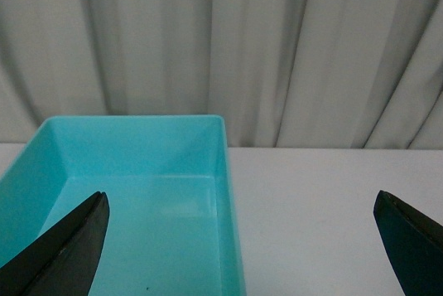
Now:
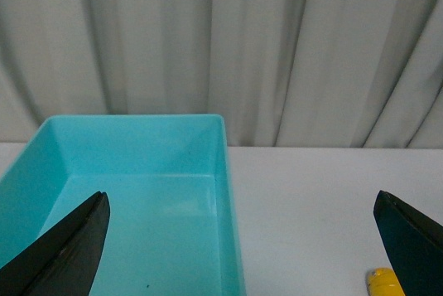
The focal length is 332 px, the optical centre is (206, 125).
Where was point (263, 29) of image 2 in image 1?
[263, 29]
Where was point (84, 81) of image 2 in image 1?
[84, 82]
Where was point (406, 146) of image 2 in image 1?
[408, 147]
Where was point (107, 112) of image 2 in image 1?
[106, 113]
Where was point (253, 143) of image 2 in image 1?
[254, 144]
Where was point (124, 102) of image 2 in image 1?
[124, 103]
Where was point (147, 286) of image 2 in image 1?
[147, 288]
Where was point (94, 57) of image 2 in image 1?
[94, 58]
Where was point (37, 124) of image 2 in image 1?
[36, 125]
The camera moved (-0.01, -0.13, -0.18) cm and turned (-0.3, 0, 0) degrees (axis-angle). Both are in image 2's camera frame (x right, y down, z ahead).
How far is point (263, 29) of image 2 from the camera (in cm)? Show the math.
In image 1: (263, 29)
Lens distortion: small
With the camera's turn undone = (263, 29) rotated by (0.3, 0, 0) degrees = (263, 27)
Disparity in y = 27 - 29 = -2 px, too small to triangulate
Estimated depth ≈ 45.4 cm
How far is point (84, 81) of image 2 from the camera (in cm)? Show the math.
In image 1: (84, 82)
Lens distortion: small
With the camera's turn undone = (84, 82) rotated by (0.3, 0, 0) degrees = (84, 80)
Disparity in y = 80 - 81 = -1 px, too small to triangulate
Estimated depth ≈ 48.8 cm
